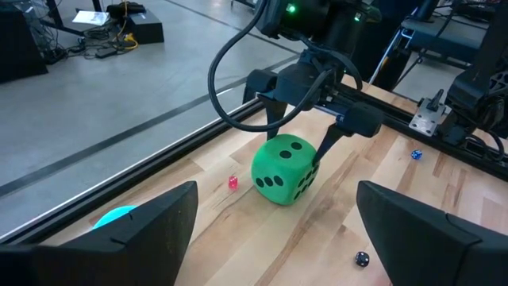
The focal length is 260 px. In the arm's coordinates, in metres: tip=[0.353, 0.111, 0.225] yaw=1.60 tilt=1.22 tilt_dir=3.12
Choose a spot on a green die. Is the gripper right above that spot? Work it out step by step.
Green die: pixel (282, 171)
Where the gripper would land: below the picture
Offset right in the picture ≈ 0.045 m
Offset up in the picture ≈ 0.173 m
Picture right, in the arm's axes = (cos(yaw), sin(yaw)) = (cos(1.60), sin(1.60)) = (-0.029, 1.000)
Picture up, in the arm's axes = (-sin(yaw), cos(yaw)) = (-1.000, -0.029)
Move = offset right × picture right + offset up × picture up = 0.045 × (-0.029, 1.000) + 0.173 × (-1.000, -0.029) = (-0.174, 0.040) m
New position = tip + move = (0.353, 0.111) + (-0.174, 0.040) = (0.179, 0.151) m
Length of the move = √((-0.174)² + 0.040²) = 0.179 m
Lined up (within 0.02 m)? 0.179 ≥ 0.02, so no
